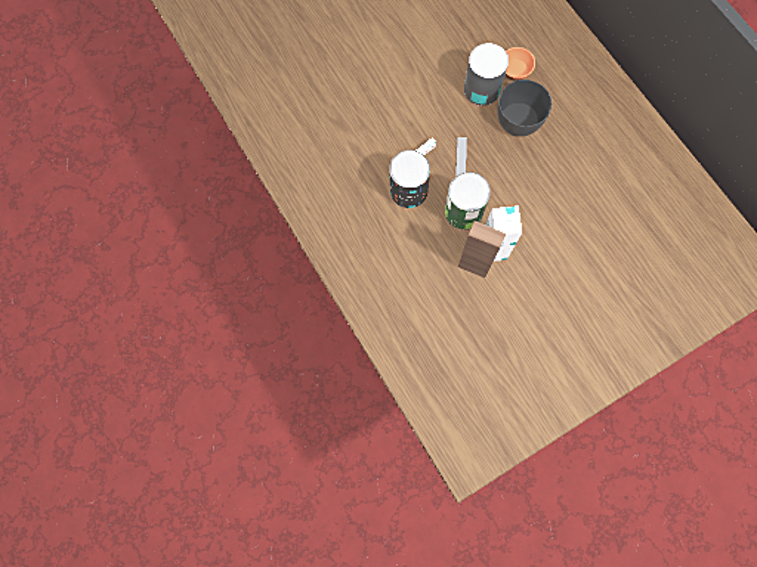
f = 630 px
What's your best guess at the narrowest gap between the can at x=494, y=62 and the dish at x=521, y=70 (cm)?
1.2 centimetres.

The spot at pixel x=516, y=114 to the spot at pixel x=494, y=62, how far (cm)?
13.1 centimetres.

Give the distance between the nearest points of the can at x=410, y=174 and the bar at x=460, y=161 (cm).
5.7 centimetres.

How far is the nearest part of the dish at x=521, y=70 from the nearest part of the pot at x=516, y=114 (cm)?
3.0 centimetres.

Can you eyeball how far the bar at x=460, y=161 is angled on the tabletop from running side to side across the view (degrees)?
86°.

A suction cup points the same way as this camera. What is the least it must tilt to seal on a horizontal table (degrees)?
15°.

